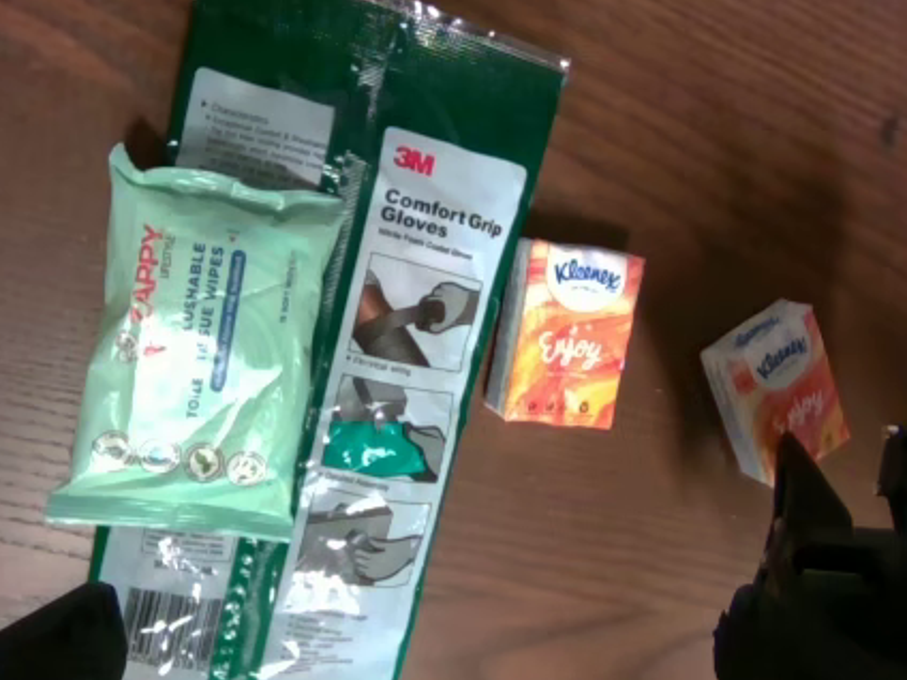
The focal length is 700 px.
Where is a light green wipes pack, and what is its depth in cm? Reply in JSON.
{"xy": [219, 246], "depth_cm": 22.6}
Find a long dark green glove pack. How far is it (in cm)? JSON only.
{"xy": [356, 99], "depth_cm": 25.0}
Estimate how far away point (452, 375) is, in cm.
28.2
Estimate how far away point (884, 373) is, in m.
0.369
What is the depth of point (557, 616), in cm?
34.4
